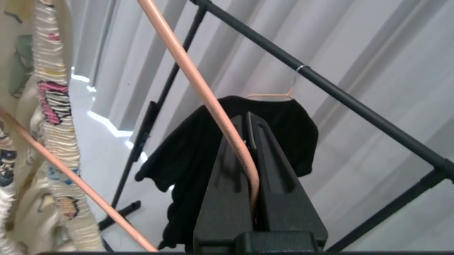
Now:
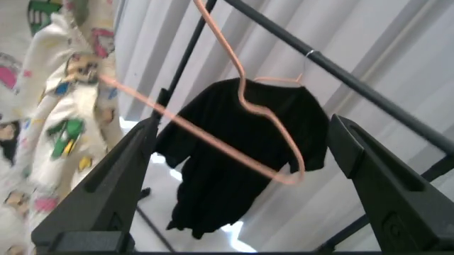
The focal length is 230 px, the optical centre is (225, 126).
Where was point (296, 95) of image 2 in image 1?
[287, 108]
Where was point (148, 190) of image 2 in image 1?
[138, 203]
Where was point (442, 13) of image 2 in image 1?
[421, 28]
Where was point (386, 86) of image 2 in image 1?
[373, 97]
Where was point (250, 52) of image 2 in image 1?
[239, 64]
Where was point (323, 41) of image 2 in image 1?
[311, 53]
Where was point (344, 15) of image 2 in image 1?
[330, 28]
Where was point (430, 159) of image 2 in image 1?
[416, 167]
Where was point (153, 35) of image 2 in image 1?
[141, 46]
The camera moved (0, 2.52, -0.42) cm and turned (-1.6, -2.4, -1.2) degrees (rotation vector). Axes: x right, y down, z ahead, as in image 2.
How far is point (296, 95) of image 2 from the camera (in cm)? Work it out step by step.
Same point in image 1: (287, 108)
Lens distortion: small
Corrected for the turn = (287, 108) rotated by (1.6, 2.4, 1.2) degrees = (298, 103)
Shift in y = 103 - 95 = 8 px, too small to triangulate
Estimated depth ≈ 61.1 cm
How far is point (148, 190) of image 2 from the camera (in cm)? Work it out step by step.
Same point in image 1: (138, 203)
Lens distortion: small
Corrected for the turn = (138, 203) rotated by (1.6, 2.4, 1.2) degrees = (148, 193)
Shift in y = 193 - 190 = 3 px, too small to triangulate
Estimated depth ≈ 132.2 cm
